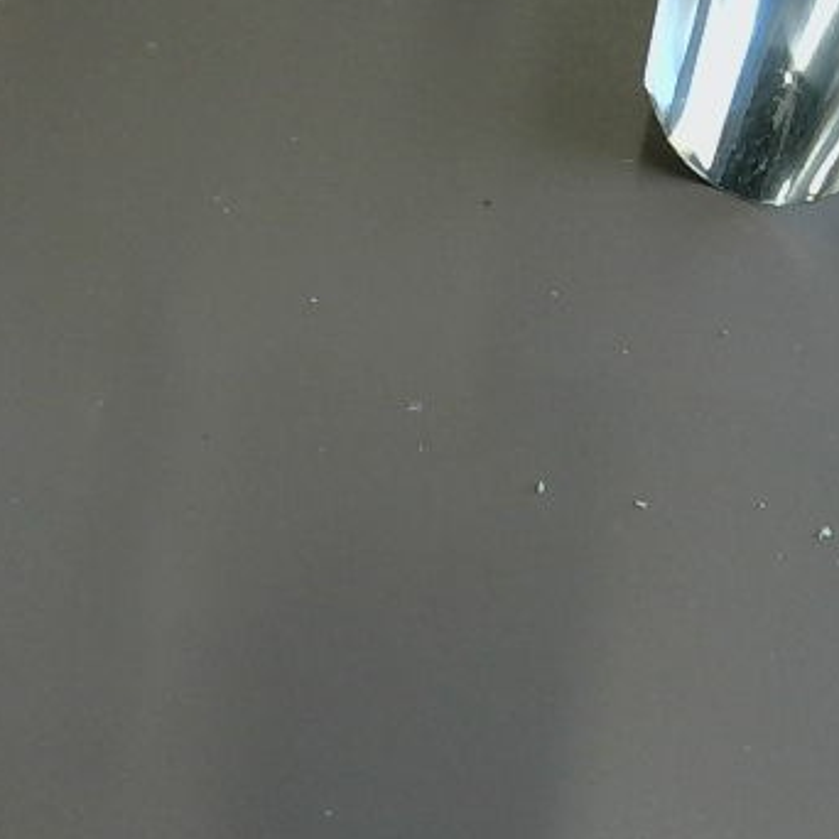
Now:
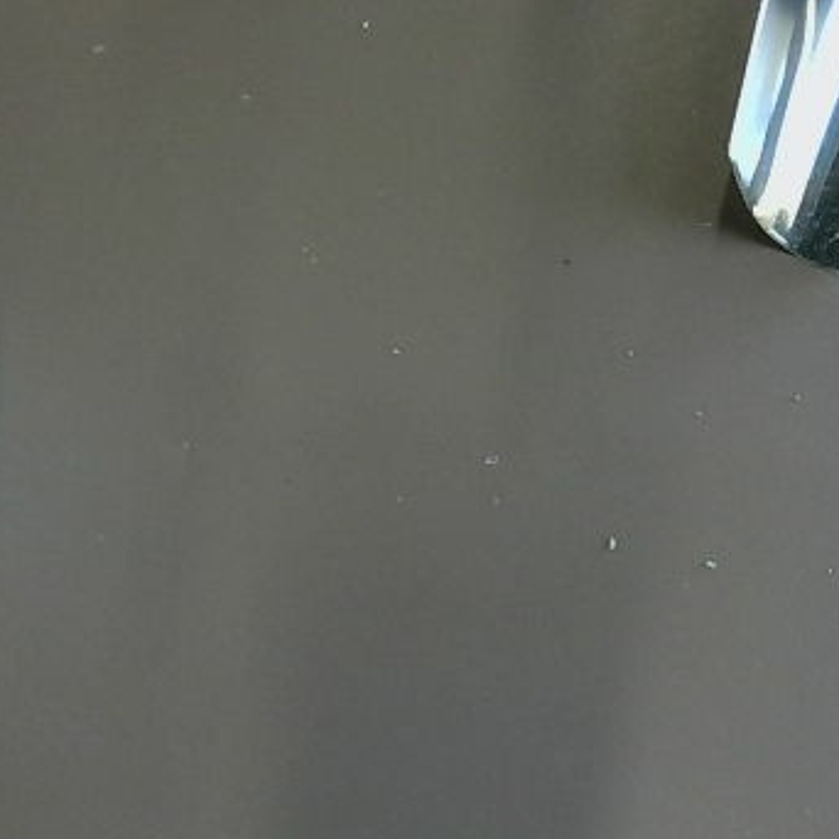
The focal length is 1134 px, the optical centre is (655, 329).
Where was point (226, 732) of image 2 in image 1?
[154, 693]
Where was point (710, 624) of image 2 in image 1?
[642, 564]
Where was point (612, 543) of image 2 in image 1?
[540, 486]
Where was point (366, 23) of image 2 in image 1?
out of view
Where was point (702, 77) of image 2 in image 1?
[619, 11]
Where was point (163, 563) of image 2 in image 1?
[82, 524]
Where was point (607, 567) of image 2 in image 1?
[536, 512]
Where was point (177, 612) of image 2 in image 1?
[99, 573]
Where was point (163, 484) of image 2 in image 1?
[79, 444]
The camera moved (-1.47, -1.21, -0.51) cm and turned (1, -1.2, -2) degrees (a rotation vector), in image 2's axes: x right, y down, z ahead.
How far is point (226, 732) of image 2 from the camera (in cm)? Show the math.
Match in image 1: (154, 693)
Lens distortion: small
With the camera's turn undone = (154, 693) rotated by (-1, 1.2, 2) degrees = (167, 694)
Shift in x = 167 - 226 = -59 px
Pixels from centre = 167 - 655 = -488 px
Depth = (focal length * move right - pixels from centre * move ahead) / shift = (1134 * (-1.47) - (-488) * (-0.51)) / (-59) = (-1666.98 - 248.88) / (-59) = -1915.86 / (-59) = 32.5 cm
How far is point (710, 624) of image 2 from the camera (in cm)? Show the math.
Match in image 1: (642, 564)
Lens distortion: small
With the camera's turn undone = (642, 564) rotated by (-1, 1.2, 2) degrees = (657, 585)
Shift in x = 657 - 710 = -53 px
Pixels from centre = 657 - 655 = 2 px
Depth = (focal length * move right - pixels from centre * move ahead) / shift = (1134 * (-1.47) - 2 * (-0.51)) / (-53) = (-1666.98 - (-1.02)) / (-53) = -1665.96 / (-53) = 31.4 cm
